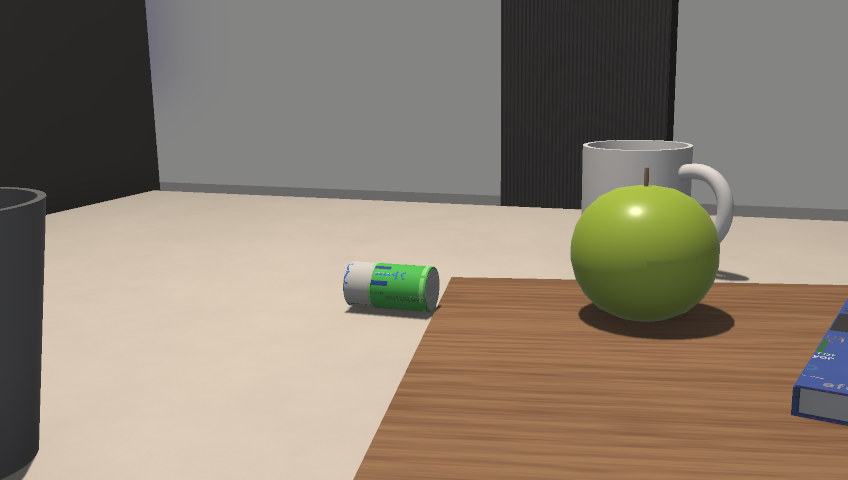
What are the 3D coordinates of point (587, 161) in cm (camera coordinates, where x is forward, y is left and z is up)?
(58.5, -11.0, 5.3)

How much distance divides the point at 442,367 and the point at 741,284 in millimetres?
235

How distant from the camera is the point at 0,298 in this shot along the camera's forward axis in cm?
29.2

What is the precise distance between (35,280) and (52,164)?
0.593 m

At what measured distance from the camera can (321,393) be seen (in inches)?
15.02

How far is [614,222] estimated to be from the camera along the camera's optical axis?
0.445m

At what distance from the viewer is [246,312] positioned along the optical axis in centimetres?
50.6

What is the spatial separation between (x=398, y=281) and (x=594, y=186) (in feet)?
0.549

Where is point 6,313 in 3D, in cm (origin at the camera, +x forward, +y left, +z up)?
(29.5, 14.1, -2.5)

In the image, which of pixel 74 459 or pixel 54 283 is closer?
pixel 74 459

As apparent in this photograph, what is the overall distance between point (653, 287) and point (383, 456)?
186mm

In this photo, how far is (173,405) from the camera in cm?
37.1

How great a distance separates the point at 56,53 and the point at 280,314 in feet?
1.623

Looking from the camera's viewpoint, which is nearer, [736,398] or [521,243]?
[736,398]

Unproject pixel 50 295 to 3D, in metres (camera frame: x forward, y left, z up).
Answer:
(0.551, 0.236, -0.035)

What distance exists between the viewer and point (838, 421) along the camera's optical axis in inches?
13.30

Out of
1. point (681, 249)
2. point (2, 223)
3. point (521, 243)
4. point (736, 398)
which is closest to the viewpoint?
point (2, 223)

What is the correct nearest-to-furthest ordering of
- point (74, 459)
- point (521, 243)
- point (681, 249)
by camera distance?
point (74, 459) → point (681, 249) → point (521, 243)

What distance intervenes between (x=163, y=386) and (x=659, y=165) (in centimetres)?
33.5

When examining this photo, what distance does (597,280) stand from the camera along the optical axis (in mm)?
452

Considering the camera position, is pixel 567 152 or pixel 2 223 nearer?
pixel 2 223

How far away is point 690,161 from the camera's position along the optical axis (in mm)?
574

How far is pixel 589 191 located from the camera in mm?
585
